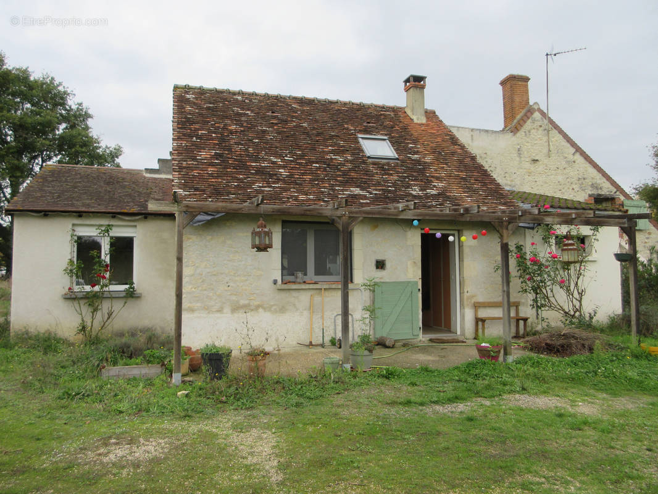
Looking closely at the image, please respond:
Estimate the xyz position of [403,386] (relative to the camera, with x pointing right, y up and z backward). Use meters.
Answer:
(1.01, -1.90, -6.35)

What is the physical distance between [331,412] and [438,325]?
22.3ft

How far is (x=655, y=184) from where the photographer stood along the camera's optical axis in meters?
21.8

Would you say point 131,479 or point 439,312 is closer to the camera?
point 131,479

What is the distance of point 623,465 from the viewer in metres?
3.97

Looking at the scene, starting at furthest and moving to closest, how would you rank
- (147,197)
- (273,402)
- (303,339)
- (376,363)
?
(147,197)
(303,339)
(376,363)
(273,402)

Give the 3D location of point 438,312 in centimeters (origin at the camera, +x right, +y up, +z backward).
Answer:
(271, -161, -1159)

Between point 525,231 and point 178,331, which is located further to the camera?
point 525,231

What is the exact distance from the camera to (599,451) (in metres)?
4.28

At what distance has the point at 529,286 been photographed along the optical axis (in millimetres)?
10289

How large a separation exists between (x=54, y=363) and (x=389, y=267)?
247 inches

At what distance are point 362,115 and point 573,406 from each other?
8.93 metres

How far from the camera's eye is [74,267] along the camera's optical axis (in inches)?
371

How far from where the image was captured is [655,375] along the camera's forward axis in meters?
6.77

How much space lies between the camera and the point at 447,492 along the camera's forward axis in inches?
137

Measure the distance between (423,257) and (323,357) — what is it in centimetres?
561

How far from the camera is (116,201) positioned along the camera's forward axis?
10.5 metres

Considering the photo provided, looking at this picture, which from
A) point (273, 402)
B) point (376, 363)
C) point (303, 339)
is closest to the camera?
point (273, 402)

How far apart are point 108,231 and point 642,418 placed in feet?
31.0

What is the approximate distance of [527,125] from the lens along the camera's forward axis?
49.5 feet

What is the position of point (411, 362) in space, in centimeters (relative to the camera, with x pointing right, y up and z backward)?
(140, -195, -794)

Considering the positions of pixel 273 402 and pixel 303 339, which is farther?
pixel 303 339

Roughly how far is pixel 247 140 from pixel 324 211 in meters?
4.12
